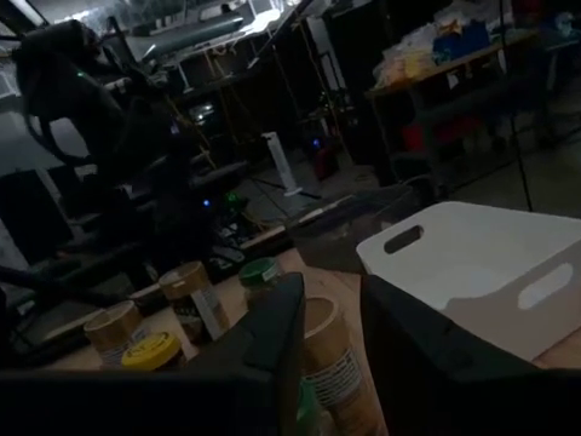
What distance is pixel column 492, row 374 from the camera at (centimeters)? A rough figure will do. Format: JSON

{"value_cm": 5}

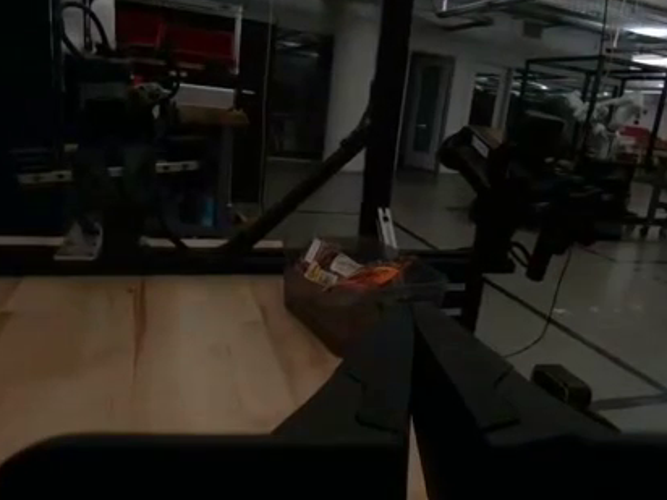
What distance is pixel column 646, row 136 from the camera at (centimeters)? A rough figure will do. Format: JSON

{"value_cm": 441}

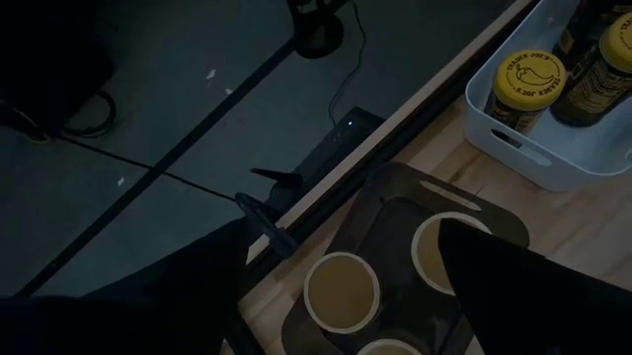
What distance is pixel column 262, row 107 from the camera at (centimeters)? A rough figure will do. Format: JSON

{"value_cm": 152}

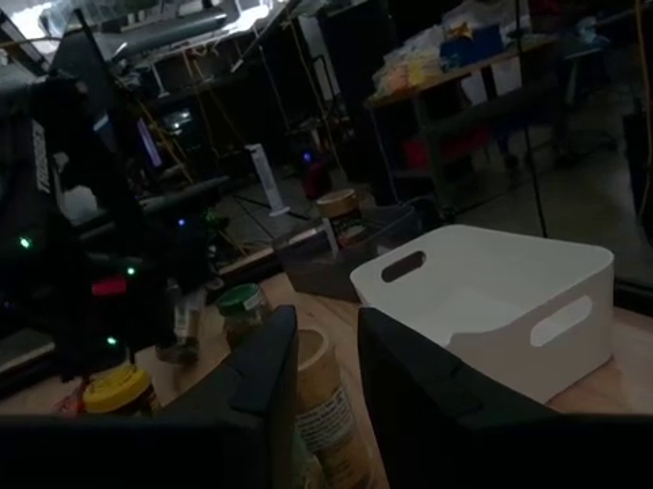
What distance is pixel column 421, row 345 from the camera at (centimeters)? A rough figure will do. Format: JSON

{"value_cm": 8}

